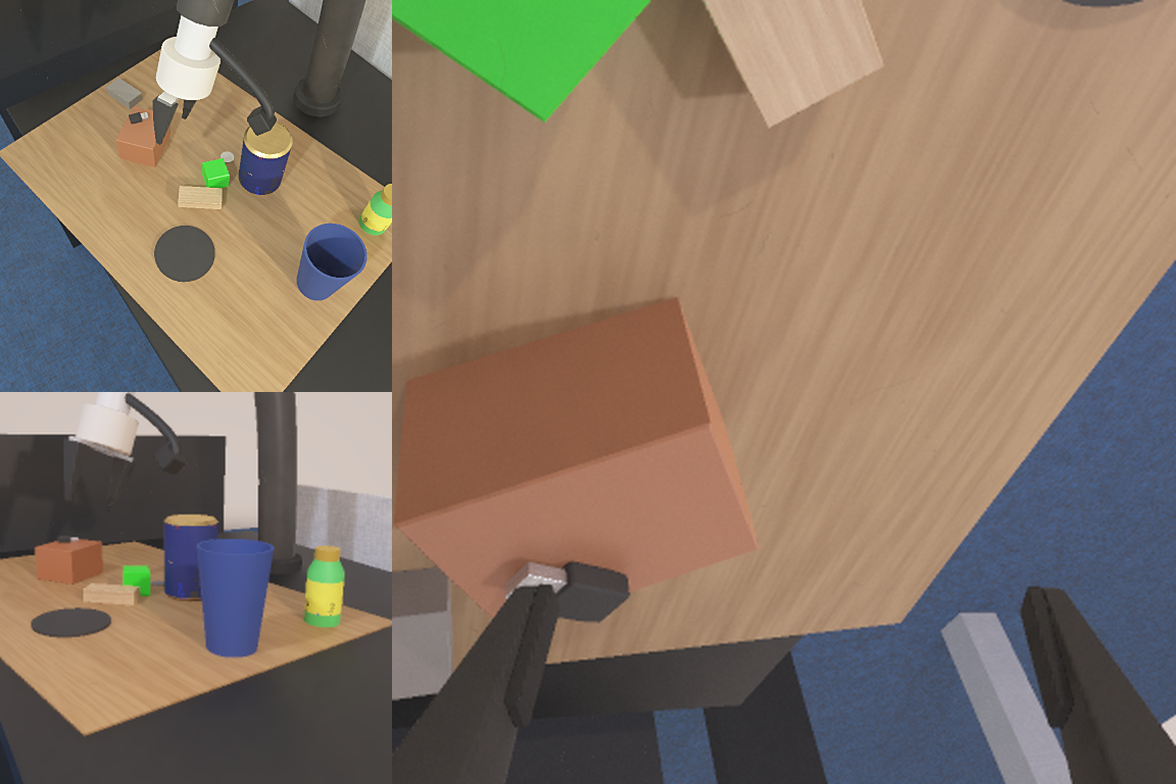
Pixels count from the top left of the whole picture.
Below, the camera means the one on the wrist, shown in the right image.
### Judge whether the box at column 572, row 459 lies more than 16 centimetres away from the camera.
yes

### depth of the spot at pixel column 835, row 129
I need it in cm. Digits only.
21

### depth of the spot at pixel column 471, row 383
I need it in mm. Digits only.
227

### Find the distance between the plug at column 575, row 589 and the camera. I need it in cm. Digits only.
23

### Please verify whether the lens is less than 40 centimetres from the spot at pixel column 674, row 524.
yes

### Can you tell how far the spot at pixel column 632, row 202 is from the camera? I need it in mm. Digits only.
209

